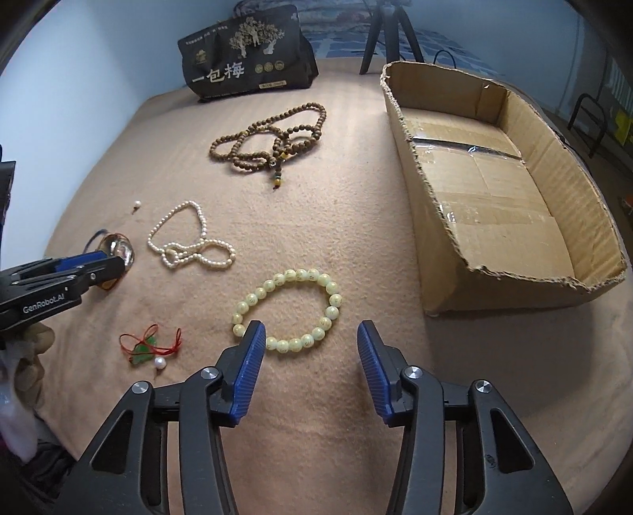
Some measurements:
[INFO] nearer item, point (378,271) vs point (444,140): point (378,271)
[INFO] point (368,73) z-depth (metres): 0.32
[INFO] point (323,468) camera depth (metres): 0.10
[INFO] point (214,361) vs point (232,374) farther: point (214,361)
